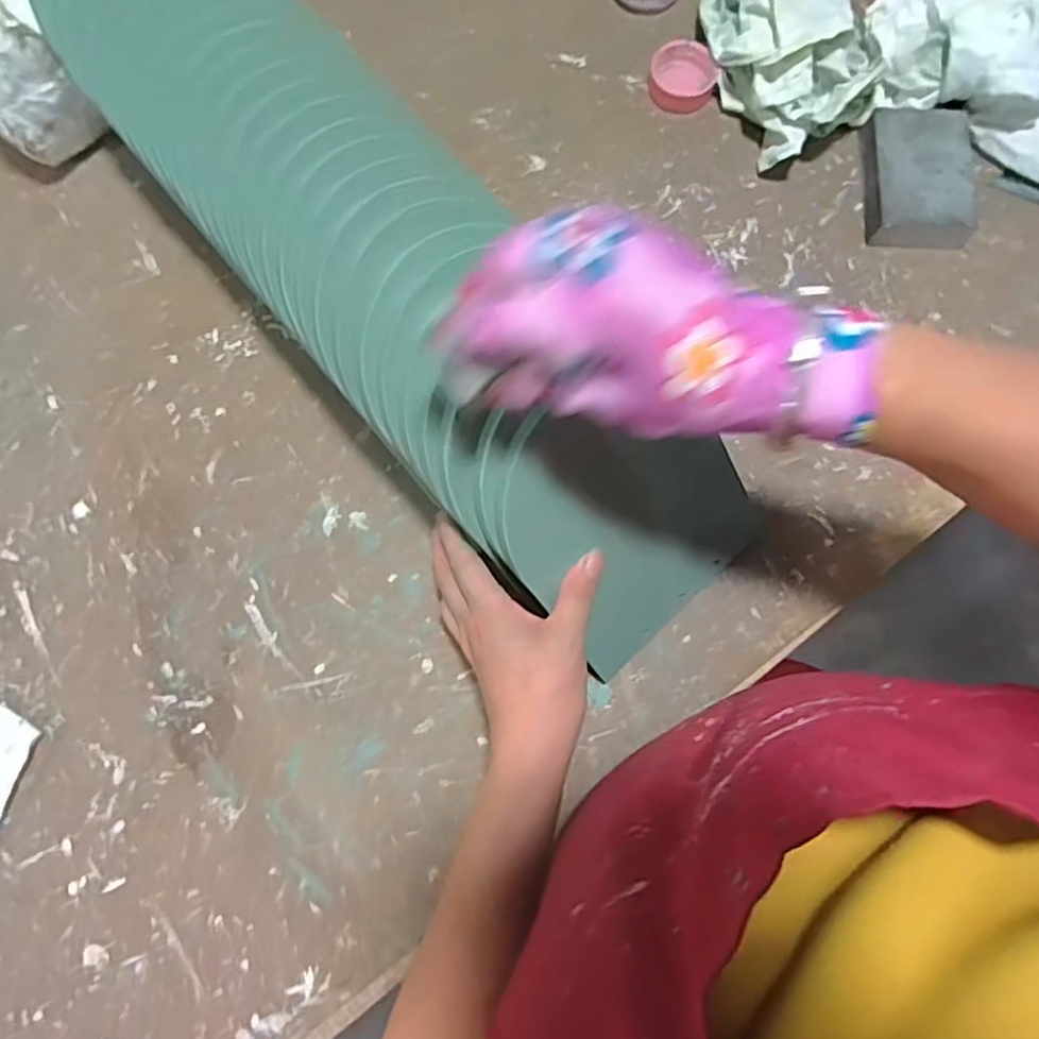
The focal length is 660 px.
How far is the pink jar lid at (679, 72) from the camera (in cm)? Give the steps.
Endpoints: (682, 39), (682, 114)
True size: about 5.8 cm
Size in pixels = 114 - 39 = 75 px
Depth = focal length * true size / size in pixels = 660 * 5.8 / 75 = 51.0 cm
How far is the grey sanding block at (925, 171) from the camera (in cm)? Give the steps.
Endpoints: (918, 110), (918, 248)
True size: about 10.1 cm
Size in pixels = 248 - 110 = 138 px
Depth = focal length * true size / size in pixels = 660 * 10.1 / 138 = 48.3 cm
